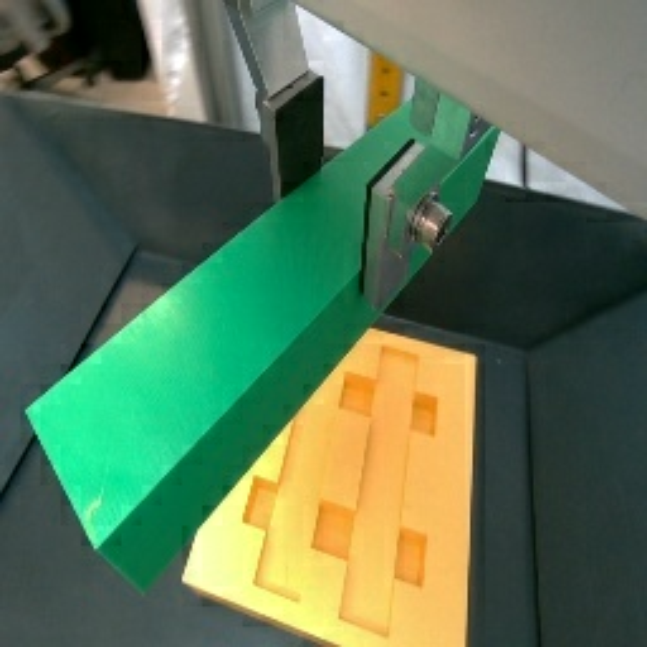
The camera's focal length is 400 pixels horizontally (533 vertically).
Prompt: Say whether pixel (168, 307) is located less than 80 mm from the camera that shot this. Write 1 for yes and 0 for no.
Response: 0

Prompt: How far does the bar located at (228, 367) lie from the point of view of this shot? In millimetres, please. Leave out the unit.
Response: 107

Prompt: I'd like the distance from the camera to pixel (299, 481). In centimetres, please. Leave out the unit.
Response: 36.9

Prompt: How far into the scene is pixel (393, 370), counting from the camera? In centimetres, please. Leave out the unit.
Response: 42.1

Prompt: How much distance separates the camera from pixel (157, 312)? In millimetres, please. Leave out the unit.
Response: 115

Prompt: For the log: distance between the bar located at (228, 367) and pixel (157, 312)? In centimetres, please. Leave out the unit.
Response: 2.7

